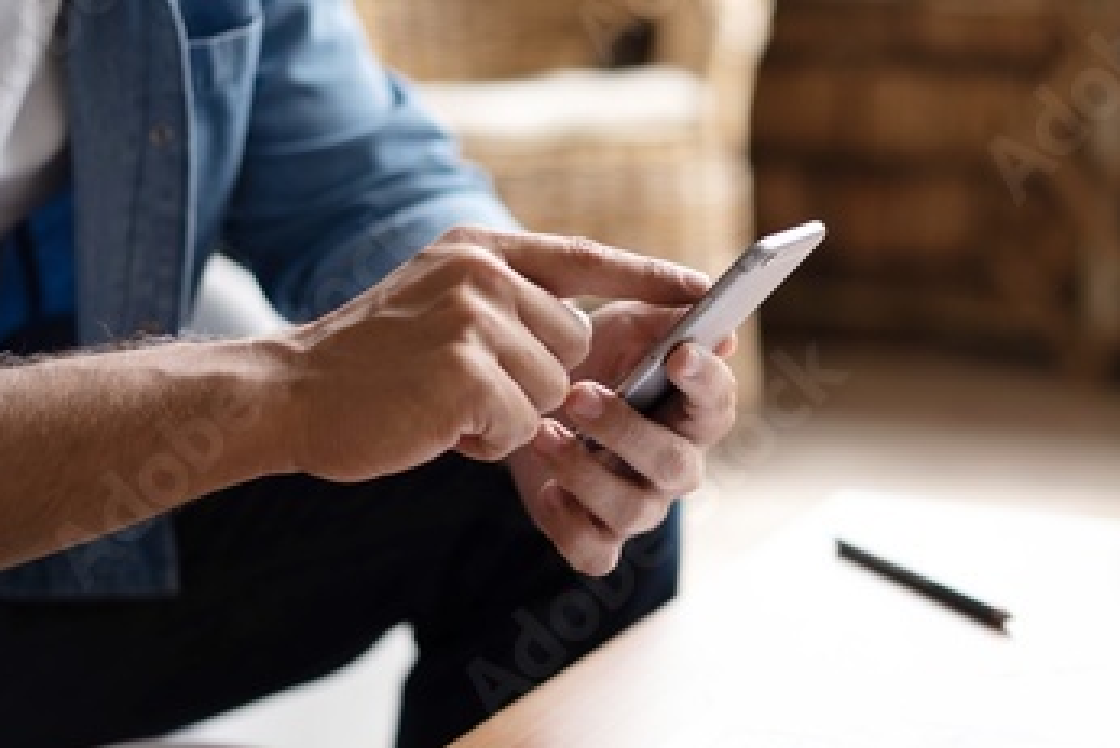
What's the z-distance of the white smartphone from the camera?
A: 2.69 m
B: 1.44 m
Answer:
B
